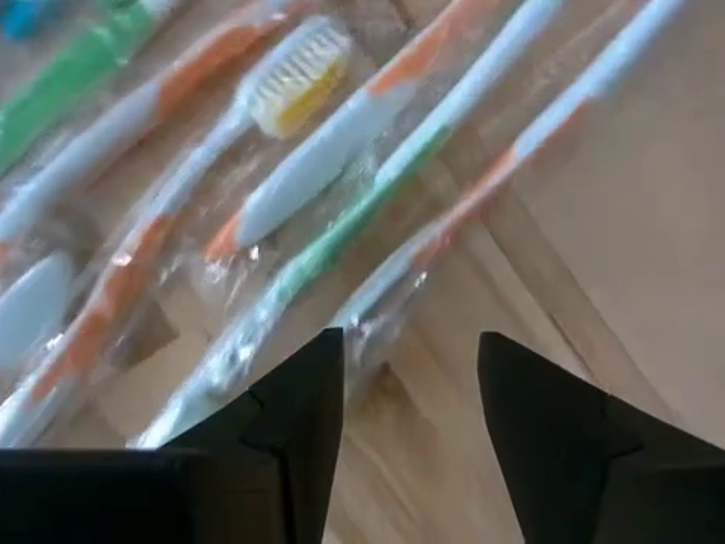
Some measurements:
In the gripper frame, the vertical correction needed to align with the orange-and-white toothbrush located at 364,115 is 0.051 m up.
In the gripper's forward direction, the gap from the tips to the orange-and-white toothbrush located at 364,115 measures 0.037 m.
